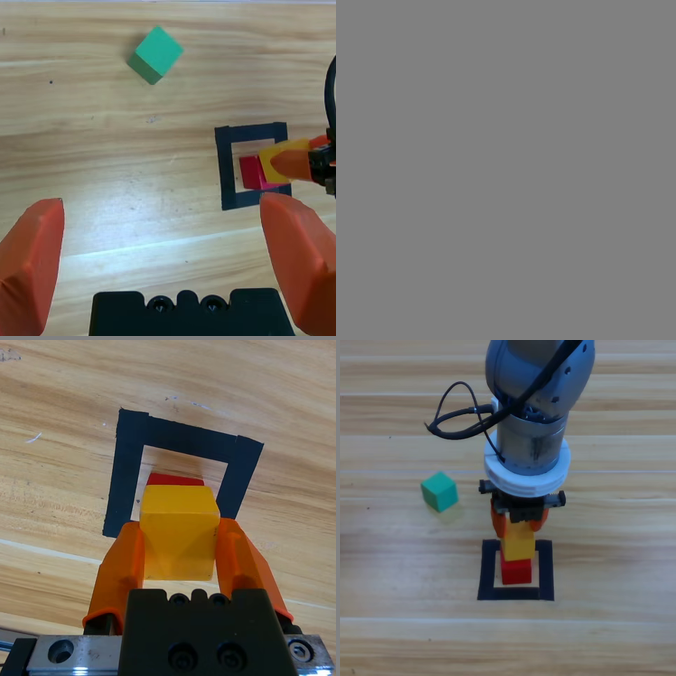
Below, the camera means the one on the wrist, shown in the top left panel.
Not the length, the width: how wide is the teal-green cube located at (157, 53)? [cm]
5.4 centimetres

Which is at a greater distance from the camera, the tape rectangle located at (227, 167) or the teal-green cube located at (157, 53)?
the tape rectangle

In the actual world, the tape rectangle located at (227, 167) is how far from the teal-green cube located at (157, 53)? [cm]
16.1 centimetres

